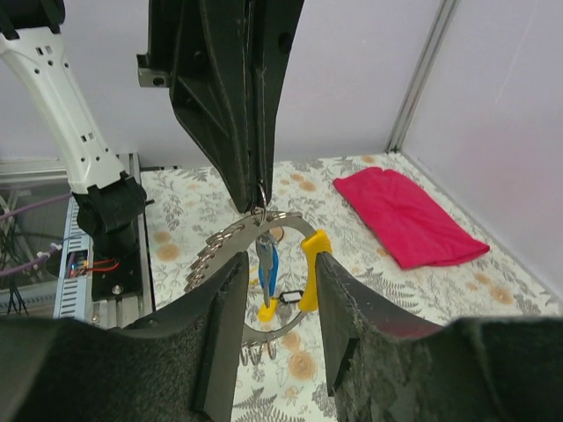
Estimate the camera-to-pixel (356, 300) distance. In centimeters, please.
around 9.0 centimetres

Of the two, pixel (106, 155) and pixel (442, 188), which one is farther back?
pixel (442, 188)

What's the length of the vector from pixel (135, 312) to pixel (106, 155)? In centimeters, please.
around 22.8 centimetres

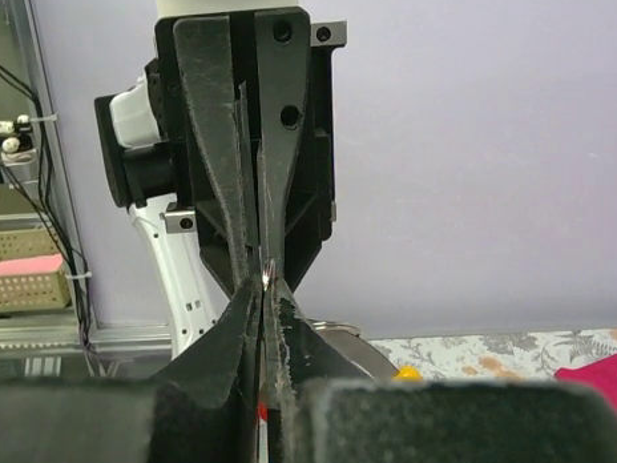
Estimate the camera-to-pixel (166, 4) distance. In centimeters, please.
around 20.5 centimetres

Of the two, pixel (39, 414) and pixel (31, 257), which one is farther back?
pixel (31, 257)

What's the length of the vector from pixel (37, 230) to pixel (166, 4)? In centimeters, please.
around 104.8 centimetres

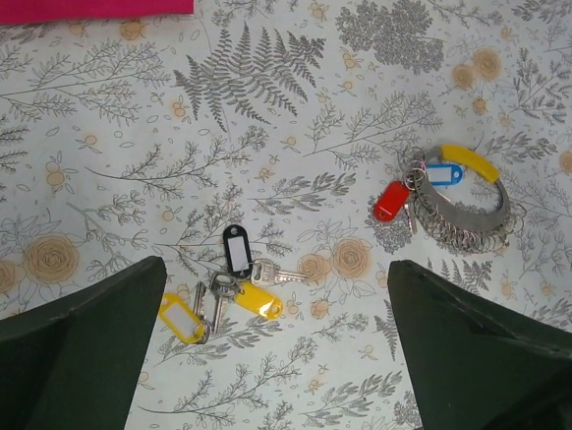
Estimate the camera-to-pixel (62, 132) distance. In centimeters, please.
around 31.3 centimetres

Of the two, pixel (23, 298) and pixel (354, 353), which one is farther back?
pixel (354, 353)

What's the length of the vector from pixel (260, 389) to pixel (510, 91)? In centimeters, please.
around 43.5 centimetres

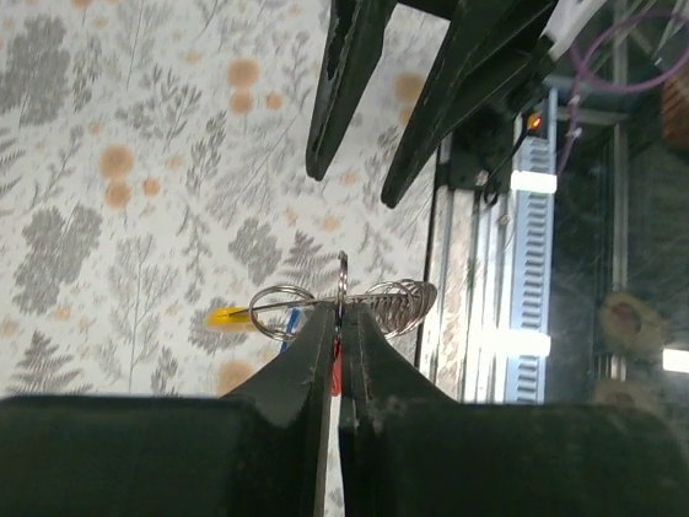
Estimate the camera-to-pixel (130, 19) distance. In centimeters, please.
around 59.4 centimetres

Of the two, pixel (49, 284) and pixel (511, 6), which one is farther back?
pixel (49, 284)

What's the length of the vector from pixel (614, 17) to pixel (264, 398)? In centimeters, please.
around 70.3 centimetres

